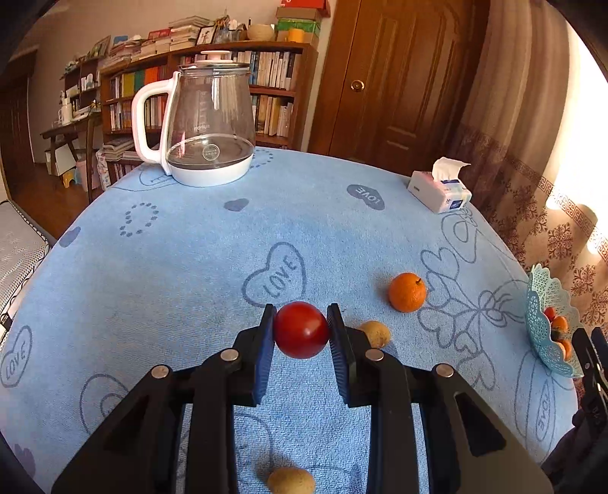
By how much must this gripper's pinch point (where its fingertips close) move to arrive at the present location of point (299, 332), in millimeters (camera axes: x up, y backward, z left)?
(-3, 28, 1)

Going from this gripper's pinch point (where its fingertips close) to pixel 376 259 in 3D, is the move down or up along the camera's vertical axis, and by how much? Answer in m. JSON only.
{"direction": "up", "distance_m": 0.025}

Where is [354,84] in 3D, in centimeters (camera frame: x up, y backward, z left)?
(91.2, -102.2, -29.0)

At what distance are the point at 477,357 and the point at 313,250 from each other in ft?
0.732

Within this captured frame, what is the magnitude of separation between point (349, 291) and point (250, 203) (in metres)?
0.171

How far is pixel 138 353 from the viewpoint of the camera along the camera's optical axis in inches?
5.35

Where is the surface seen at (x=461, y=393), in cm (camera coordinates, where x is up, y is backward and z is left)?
(-4.5, -5.0, -5.0)

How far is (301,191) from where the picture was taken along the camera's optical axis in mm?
347

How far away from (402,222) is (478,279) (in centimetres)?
14.9

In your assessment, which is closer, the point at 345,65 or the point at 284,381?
the point at 284,381

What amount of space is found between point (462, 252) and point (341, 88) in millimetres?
1165

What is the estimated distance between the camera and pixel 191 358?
0.148m

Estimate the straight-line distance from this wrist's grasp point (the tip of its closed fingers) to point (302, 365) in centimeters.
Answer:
6.2

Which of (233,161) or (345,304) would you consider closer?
(345,304)

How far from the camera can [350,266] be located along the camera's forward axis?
248 mm

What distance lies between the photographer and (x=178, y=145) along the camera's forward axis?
0.284 m

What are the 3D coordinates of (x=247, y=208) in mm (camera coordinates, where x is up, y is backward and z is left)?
(54, -291, 69)

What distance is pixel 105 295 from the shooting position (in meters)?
0.158

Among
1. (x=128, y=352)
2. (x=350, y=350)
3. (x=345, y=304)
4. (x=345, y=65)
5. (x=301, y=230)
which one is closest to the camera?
(x=350, y=350)

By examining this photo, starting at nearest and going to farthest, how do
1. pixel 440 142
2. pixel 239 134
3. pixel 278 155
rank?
pixel 239 134 → pixel 278 155 → pixel 440 142

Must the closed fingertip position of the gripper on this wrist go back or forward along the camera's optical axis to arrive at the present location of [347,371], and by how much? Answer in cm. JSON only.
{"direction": "back", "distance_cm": 5.9}

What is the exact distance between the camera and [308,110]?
116.9cm

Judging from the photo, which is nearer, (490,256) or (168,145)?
(168,145)

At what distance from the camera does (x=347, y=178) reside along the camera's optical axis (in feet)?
1.370

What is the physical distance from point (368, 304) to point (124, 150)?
2007 millimetres

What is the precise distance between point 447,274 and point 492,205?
889 mm

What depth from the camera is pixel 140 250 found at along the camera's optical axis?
0.673 ft
